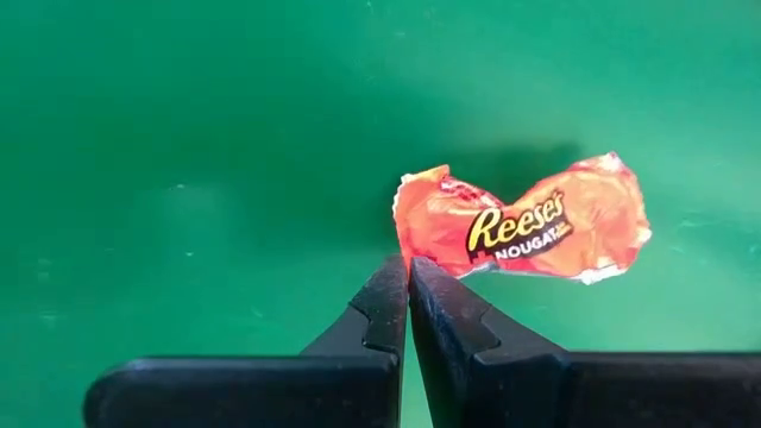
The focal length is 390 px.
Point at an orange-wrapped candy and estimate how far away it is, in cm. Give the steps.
Position in the image: (572, 232)
Edges: (397, 233), (645, 214)
Apparent size = sqrt((645 - 397)**2 + (233 - 214)**2) = 249 px
Actual size ~ 7.6 cm
Depth = focal length * actual size / apparent size = 390 * 7.6 / 249 = 11.9 cm
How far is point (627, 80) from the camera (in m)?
0.121
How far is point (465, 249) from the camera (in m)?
0.110
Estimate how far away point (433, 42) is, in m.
0.102
